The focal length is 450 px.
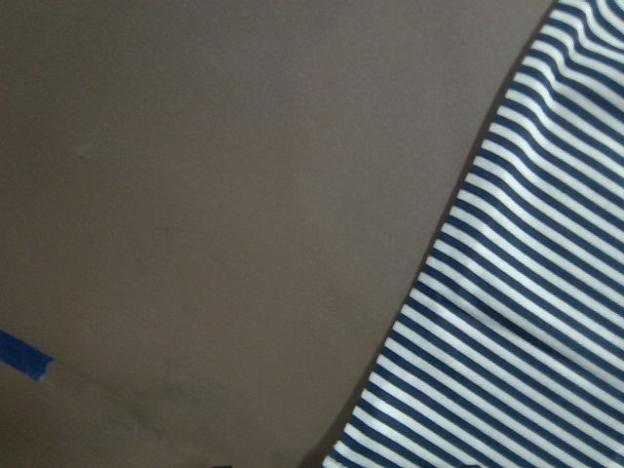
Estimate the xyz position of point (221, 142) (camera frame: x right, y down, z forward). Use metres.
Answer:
(-0.034, -0.035, 0.169)

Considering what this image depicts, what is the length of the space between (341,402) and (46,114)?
0.156 meters

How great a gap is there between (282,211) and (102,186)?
68mm

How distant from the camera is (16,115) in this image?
0.173m

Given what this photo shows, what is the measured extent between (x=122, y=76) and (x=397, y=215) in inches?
4.56

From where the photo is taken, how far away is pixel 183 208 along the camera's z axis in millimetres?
169

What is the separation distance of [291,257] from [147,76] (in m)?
0.087

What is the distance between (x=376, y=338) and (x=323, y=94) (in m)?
0.093

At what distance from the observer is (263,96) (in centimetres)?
16.8

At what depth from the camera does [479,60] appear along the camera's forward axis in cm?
16.5

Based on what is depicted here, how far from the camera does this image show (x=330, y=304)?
0.168 metres

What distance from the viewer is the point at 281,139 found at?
16.8 cm

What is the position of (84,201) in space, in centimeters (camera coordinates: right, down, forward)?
(-8.6, -1.3, 17.1)

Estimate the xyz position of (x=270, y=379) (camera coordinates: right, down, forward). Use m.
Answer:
(-0.015, 0.053, 0.168)

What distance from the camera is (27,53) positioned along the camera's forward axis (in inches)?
6.77

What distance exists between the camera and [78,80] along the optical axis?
0.172 m

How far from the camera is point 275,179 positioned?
0.551 feet

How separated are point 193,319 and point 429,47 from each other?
0.433ft
